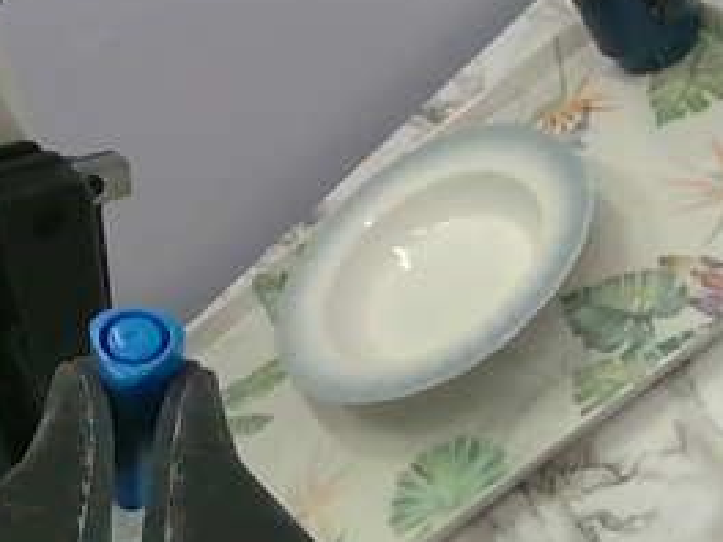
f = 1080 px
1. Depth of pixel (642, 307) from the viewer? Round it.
That's 58 cm.
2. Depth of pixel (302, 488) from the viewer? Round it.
That's 63 cm.
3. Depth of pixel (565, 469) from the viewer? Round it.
That's 55 cm.
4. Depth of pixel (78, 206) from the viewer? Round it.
That's 22 cm.
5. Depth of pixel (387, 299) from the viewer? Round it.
That's 68 cm.
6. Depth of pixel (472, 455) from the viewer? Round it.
That's 58 cm.
